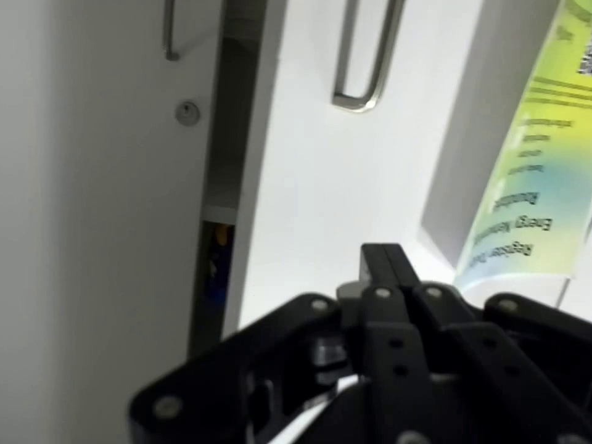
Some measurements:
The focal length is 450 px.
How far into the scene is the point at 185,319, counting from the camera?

53.2 cm

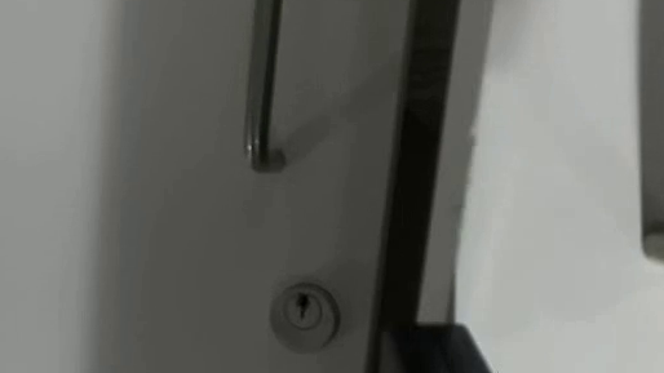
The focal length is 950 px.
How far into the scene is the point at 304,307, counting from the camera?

32.2 cm

